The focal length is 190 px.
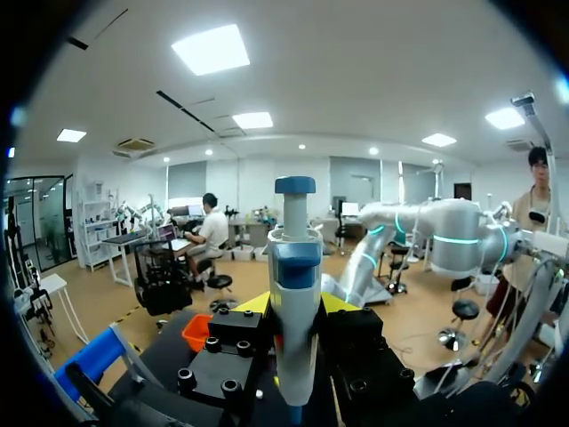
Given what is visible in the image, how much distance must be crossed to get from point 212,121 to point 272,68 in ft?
5.56

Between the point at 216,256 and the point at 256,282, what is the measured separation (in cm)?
78.0

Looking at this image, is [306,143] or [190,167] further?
[190,167]

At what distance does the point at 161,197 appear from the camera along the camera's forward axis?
5.27 m

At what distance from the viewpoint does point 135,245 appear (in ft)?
4.20

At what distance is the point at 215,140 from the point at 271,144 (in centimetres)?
128.4

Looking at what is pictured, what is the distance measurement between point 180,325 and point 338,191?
5.17 meters

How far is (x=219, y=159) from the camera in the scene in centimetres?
515.0

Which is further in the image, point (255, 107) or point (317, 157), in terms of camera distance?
point (317, 157)

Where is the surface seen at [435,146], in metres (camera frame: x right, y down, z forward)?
(3.497, -1.863, 3.399)

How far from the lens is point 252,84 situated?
5.712ft

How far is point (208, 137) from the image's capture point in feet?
11.35

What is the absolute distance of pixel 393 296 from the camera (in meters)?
2.21

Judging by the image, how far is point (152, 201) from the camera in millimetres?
2460

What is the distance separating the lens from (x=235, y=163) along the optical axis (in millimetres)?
5184

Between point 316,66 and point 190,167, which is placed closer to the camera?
point 316,66

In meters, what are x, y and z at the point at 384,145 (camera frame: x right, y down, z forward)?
(2.080, -1.742, 3.691)
